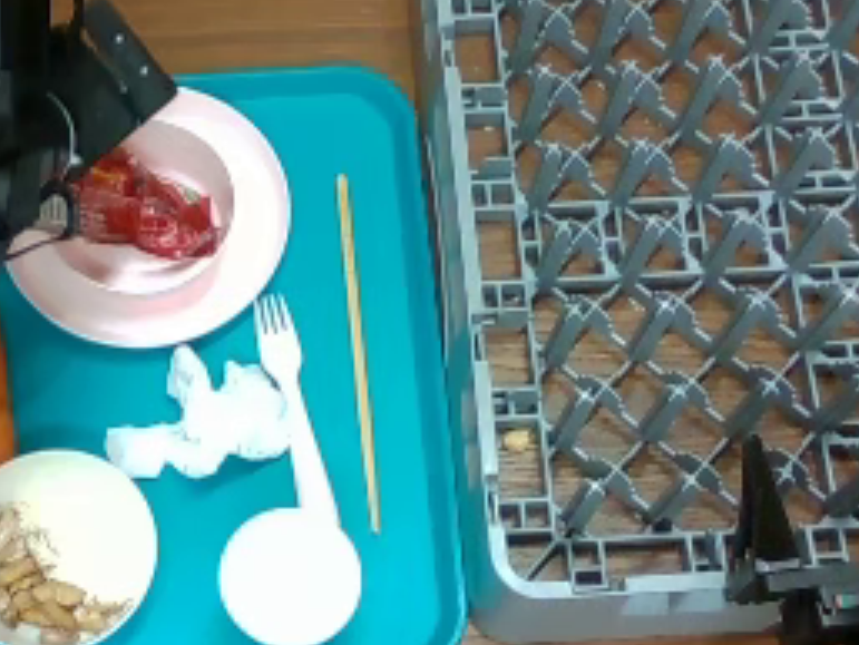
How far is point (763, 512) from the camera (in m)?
0.71
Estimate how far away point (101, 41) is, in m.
0.81
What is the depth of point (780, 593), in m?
0.71
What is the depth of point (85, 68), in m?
0.79
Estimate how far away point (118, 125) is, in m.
0.80
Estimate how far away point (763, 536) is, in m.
0.70
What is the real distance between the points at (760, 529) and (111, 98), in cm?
38.9
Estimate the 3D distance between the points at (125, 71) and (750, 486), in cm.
38.6
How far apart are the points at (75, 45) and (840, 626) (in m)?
0.47
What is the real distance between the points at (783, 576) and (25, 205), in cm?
37.7
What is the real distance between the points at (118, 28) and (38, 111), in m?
0.09
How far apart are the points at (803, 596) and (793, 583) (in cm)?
1.0
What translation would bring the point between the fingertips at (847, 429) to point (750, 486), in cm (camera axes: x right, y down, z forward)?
-4.8, 2.8, -0.3
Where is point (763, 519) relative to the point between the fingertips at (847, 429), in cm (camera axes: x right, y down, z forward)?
-5.3, 4.0, -4.0
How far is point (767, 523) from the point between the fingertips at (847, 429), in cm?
7.8
